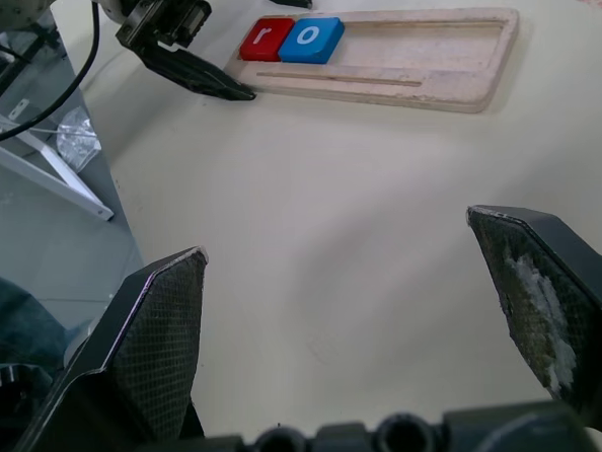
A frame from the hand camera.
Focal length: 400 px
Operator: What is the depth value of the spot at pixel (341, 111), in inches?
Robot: 7.9 in
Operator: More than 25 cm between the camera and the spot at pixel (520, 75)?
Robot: nope
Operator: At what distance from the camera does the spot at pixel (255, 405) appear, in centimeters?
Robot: 15.4 cm
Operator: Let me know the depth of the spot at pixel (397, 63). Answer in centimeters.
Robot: 19.6 cm
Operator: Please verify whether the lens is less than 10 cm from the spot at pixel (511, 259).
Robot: yep
